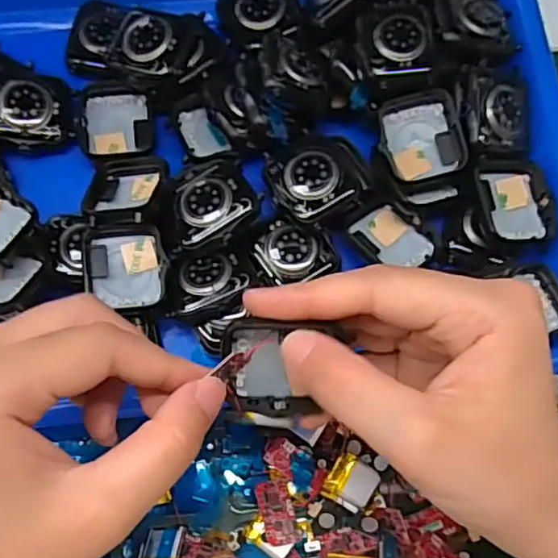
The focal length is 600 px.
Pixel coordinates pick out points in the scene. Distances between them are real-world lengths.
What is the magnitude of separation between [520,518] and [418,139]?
191 mm

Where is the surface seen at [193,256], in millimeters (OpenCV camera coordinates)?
(-40, -8, 276)

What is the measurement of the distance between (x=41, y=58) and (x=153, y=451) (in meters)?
0.243

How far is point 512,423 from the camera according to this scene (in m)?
0.179

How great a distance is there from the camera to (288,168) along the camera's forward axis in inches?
11.51

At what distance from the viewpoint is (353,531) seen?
0.805 feet

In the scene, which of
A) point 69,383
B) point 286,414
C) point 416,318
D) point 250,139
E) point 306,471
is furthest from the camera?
point 250,139

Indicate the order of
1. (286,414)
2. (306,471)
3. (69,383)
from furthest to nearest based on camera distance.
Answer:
(306,471)
(286,414)
(69,383)

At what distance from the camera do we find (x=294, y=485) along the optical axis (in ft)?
0.849

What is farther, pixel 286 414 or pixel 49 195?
pixel 49 195

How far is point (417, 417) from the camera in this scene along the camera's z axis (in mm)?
173

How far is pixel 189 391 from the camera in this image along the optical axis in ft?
0.585

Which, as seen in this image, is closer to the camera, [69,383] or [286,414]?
[69,383]

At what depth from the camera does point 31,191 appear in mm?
302

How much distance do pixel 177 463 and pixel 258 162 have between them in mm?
175

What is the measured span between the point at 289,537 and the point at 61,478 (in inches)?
4.82

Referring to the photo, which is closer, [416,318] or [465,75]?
[416,318]

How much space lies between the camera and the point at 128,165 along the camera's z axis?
0.303 m

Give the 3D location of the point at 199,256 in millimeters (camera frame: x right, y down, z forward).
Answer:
(-37, -8, 277)

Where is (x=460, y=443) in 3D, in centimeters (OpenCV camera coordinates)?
(5.3, 4.9, 17.2)

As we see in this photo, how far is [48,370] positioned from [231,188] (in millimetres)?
146

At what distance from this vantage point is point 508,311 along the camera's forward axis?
18.3cm

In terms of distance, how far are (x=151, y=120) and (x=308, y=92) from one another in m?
0.078
